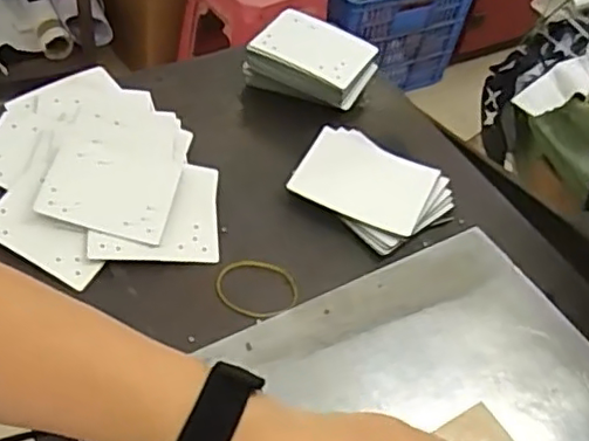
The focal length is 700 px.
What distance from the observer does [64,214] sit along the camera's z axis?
1.733 ft

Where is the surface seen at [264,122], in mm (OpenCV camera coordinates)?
(-30, -96, 680)

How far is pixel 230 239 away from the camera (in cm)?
56.5

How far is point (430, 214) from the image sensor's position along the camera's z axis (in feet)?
1.920

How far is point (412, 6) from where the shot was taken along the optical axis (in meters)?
2.062

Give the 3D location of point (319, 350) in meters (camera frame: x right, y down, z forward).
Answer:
(0.016, 0.087, 0.475)

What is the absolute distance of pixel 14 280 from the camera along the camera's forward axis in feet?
1.084

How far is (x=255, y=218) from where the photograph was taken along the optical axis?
0.576 meters

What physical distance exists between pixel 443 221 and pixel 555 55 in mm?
763

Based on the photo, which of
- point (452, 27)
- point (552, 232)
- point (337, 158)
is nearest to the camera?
point (337, 158)

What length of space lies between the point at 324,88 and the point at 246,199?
0.459 feet

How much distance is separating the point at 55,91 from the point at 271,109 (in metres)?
0.207

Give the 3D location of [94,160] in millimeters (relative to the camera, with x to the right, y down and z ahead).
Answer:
(-165, -49, 561)

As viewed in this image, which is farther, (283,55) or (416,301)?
(283,55)

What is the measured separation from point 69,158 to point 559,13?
0.969 metres

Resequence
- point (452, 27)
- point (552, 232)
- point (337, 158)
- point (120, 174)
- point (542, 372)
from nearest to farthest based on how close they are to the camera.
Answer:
point (542, 372), point (120, 174), point (337, 158), point (552, 232), point (452, 27)

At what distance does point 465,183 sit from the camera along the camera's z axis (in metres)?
0.619

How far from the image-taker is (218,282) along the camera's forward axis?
0.533 meters

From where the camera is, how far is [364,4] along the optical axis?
202.0cm

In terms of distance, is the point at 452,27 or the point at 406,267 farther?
the point at 452,27

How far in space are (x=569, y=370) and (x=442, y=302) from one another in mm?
93

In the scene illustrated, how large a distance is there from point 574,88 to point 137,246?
808 millimetres
